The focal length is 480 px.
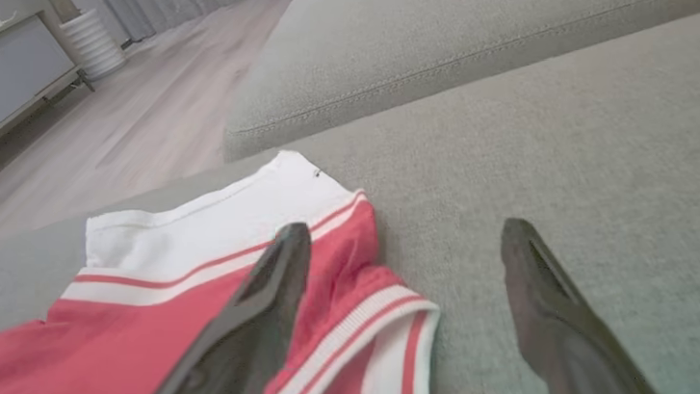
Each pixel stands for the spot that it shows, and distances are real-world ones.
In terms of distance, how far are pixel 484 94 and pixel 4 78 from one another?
8.915 feet

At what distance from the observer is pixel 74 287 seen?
0.776 ft

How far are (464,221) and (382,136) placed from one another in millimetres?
113

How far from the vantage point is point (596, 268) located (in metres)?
0.15

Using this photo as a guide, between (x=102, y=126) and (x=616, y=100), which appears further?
(x=102, y=126)

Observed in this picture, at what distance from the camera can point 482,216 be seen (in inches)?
7.47

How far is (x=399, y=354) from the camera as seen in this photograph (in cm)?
14.6

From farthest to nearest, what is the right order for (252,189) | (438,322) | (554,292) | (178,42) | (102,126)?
(178,42), (102,126), (252,189), (438,322), (554,292)

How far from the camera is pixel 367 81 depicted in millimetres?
496

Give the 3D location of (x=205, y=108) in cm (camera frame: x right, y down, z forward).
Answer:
(-52.6, -32.6, 181.2)

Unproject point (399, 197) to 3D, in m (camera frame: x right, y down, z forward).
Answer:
(0.024, 0.000, 0.226)

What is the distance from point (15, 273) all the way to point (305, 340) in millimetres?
275

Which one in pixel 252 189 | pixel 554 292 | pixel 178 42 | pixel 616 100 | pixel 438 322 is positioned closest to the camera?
pixel 554 292

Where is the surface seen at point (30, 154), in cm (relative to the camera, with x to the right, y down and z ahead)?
(-143.8, -19.2, 227.6)

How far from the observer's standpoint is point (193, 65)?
95.82 inches

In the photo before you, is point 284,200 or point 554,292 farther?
point 284,200

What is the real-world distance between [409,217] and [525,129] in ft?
0.26

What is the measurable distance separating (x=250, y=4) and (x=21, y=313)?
3.25 m

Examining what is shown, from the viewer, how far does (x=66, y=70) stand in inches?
107.98

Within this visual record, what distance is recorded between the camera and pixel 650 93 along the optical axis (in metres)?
0.22

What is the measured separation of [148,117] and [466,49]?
178.8cm

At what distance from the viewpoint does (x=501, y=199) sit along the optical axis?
194 mm
